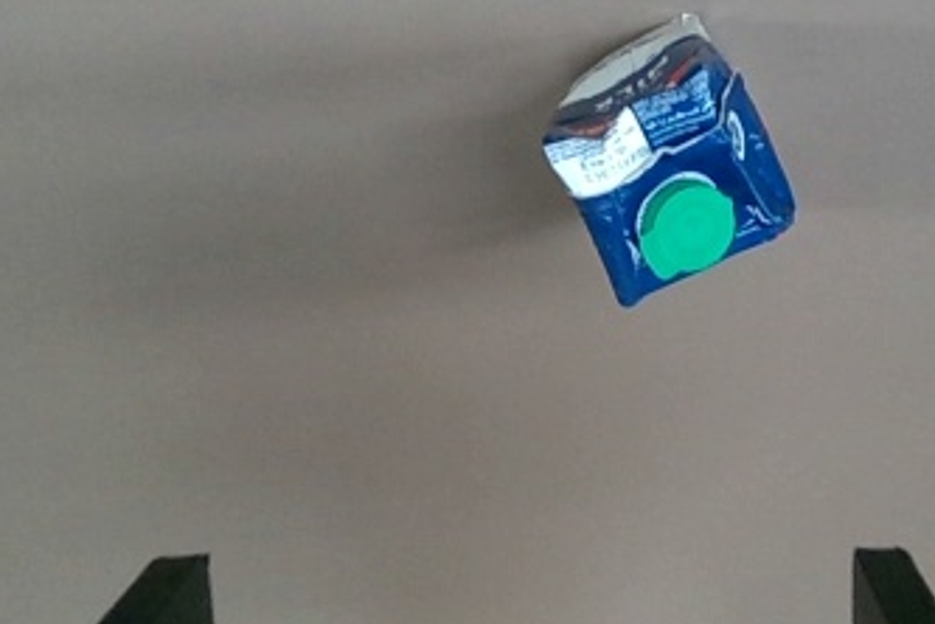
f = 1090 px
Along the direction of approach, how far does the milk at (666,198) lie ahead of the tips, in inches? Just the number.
8

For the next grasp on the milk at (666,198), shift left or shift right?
right

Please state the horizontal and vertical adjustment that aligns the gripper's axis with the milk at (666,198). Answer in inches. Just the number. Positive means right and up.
1, 1

